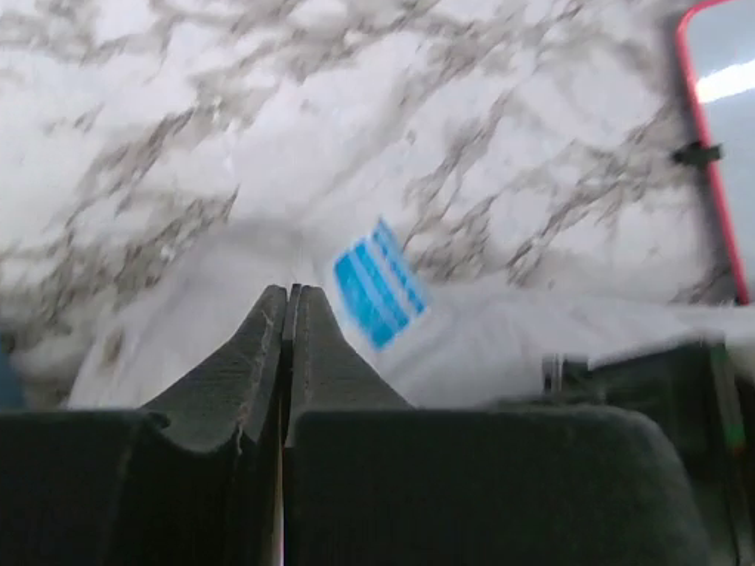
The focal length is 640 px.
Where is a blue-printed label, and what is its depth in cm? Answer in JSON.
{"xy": [378, 285], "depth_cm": 27.1}
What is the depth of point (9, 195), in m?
0.335
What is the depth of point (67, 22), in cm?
35.1
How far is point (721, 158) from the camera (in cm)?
55.2
